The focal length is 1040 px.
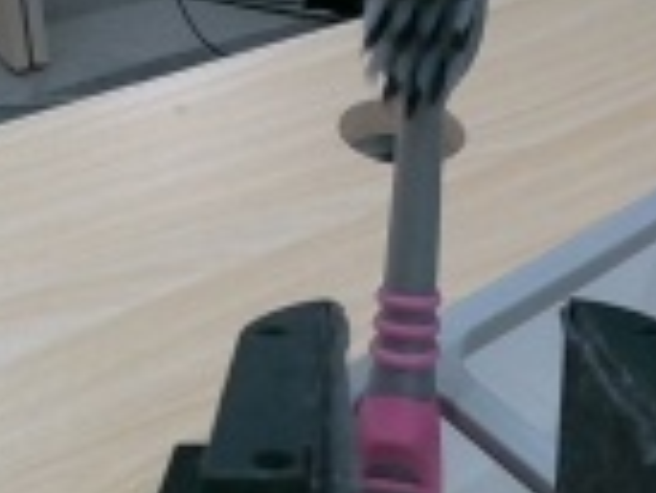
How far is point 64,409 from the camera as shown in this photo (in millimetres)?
280

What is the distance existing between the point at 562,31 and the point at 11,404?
0.31m

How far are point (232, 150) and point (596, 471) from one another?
1.016 feet

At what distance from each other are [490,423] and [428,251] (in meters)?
0.04

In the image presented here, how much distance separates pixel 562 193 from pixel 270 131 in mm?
113

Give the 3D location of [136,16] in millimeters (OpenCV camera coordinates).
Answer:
(-325, -391, 1809)

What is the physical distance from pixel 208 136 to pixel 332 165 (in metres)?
0.05

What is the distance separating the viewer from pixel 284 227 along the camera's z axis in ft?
1.16

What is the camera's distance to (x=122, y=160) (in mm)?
378

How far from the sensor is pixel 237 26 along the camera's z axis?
1.81 meters

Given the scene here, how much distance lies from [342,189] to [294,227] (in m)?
0.03

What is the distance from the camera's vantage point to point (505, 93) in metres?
0.43

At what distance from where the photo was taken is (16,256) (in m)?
0.33

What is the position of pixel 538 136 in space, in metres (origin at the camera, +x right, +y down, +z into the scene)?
(0.084, -0.043, 0.411)

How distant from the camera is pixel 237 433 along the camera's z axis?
0.08 m

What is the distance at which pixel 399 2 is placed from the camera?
0.09 m

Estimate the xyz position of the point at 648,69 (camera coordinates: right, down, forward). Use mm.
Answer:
(140, -77, 453)

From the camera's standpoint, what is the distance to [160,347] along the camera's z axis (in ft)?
0.99
